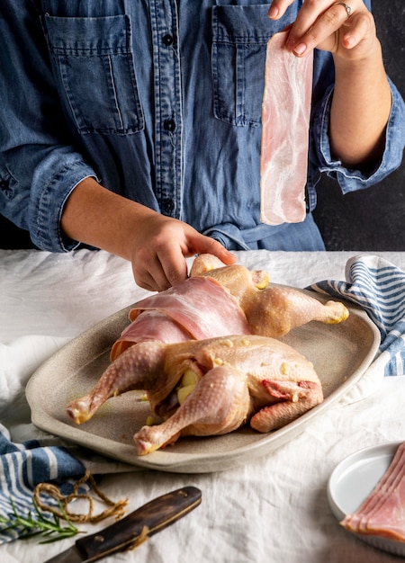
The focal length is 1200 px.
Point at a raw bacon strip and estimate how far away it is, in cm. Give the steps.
Position in the image: (285, 134)
Opposite edges: (282, 222), (285, 31)
Size in the image = √((285 − 282)² + (222 − 31)²) = 191 px
True size ≈ 21.0 cm
Depth = focal length × true size ÷ size in the image = 1200 × 21.0 ÷ 191 = 131.9 cm
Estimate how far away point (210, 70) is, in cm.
157.1
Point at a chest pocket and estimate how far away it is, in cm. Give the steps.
Position in the image: (240, 60)
Opposite edges: (234, 124), (247, 5)
Size in the image = √((247 − 234)² + (124 − 5)²) = 120 px
True size ≈ 15.6 cm
Depth = focal length × true size ÷ size in the image = 1200 × 15.6 ÷ 120 = 156.0 cm
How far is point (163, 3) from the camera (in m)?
1.515
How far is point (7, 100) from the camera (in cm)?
157.9
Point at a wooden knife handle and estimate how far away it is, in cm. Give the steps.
Position in the image: (139, 523)
Opposite edges: (81, 554), (200, 492)
Size in the image = √((200 − 81)² + (554 − 492)²) = 134 px
True size ≈ 11.1 cm
Depth = focal length × true size ÷ size in the image = 1200 × 11.1 ÷ 134 = 99.4 cm
